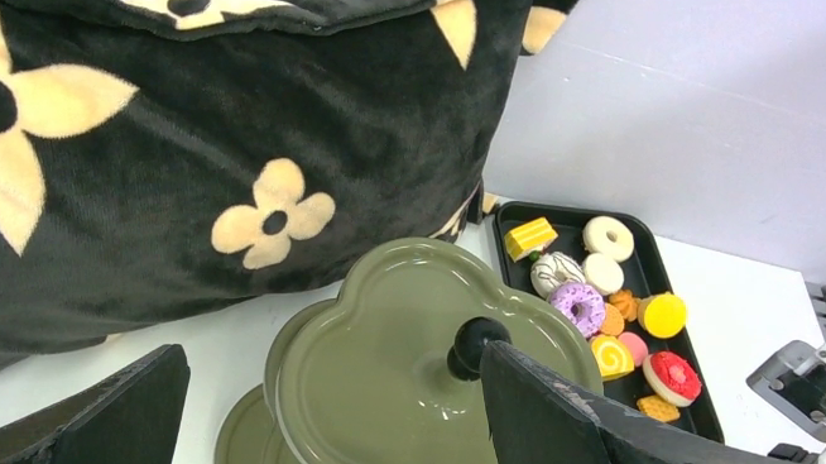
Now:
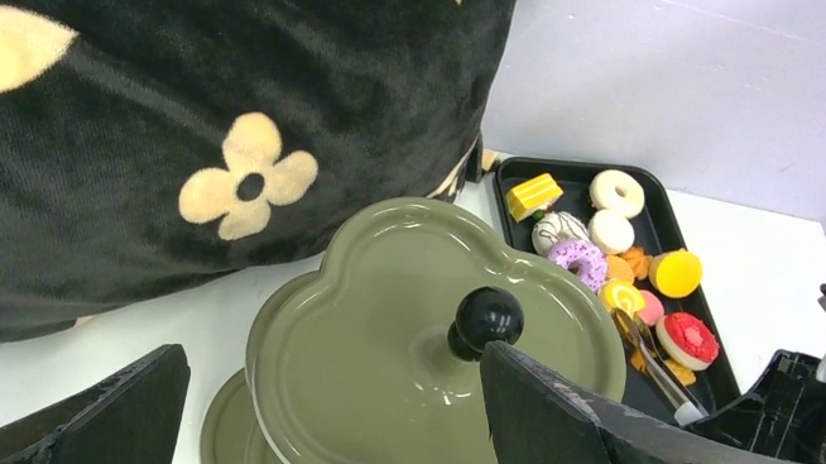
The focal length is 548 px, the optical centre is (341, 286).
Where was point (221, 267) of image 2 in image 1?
[242, 293]
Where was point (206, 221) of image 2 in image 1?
[233, 252]
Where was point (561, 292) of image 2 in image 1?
[548, 326]
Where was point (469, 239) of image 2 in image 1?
[469, 276]
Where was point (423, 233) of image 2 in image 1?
[429, 269]
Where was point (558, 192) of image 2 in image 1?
[553, 235]
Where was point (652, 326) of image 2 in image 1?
[639, 366]
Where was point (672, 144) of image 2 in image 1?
[660, 195]
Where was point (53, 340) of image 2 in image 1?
[84, 354]
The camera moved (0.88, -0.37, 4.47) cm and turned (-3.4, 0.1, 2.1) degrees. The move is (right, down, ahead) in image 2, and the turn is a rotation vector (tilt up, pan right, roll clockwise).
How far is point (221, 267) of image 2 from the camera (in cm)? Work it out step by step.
Match in image 1: (242, 293)
Lens distortion: small
Corrected for the turn = (242, 293) rotated by (3.4, -0.1, -2.1) degrees = (241, 264)
Parallax in x = 241 - 221 = 20 px
Pixels from centre = 241 - 341 = -100 px
Depth = (focal length × move right - pixels from centre × move ahead) / parallax = (548 × 0.88 - (-100) × 4.47) / 20 = (482.24 - (-447)) / 20 = 929.24 / 20 = 46.5 cm
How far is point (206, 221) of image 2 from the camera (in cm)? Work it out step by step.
Match in image 1: (233, 252)
Lens distortion: small
Corrected for the turn = (233, 252) rotated by (3.4, -0.1, -2.1) degrees = (230, 223)
Parallax in x = 230 - 206 = 24 px
Pixels from centre = 230 - 341 = -111 px
Depth = (focal length × move right - pixels from centre × move ahead) / parallax = (548 × 0.88 - (-111) × 4.47) / 24 = (482.24 - (-496.17)) / 24 = 978.41 / 24 = 40.8 cm
